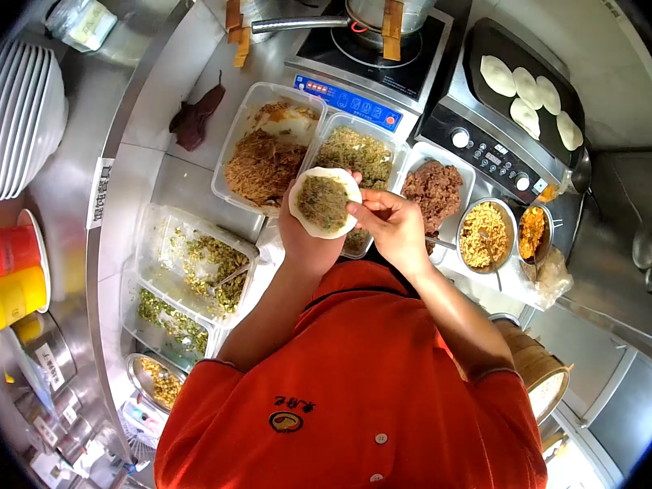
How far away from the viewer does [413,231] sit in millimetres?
319

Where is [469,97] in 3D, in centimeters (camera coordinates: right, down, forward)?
(29.9, -30.4, 39.6)

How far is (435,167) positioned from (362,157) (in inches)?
7.32

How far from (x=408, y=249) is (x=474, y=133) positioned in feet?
1.253

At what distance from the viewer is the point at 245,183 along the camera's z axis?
1.867 ft

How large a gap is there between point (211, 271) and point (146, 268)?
23.8cm

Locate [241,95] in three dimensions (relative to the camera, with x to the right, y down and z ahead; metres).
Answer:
(-0.258, -0.447, 0.630)

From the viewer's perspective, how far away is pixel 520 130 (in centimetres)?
39.3

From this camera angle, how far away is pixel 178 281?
0.675 m

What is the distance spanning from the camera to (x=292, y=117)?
1.986ft

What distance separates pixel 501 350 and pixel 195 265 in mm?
758

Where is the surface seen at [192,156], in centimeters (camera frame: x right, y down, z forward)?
(-38.9, -25.2, 62.3)

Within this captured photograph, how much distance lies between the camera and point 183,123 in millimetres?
592

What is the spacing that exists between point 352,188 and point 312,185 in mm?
56

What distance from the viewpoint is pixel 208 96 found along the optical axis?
1.913 ft

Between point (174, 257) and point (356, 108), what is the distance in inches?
26.43

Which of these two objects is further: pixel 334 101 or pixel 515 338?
pixel 515 338

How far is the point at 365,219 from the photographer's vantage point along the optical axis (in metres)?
0.346

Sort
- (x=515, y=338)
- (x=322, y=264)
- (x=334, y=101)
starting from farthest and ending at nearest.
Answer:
1. (x=515, y=338)
2. (x=334, y=101)
3. (x=322, y=264)

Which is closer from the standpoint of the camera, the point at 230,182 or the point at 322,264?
the point at 322,264

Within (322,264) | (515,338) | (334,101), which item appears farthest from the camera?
(515,338)

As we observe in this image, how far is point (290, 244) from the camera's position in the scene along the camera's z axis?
34.4 cm
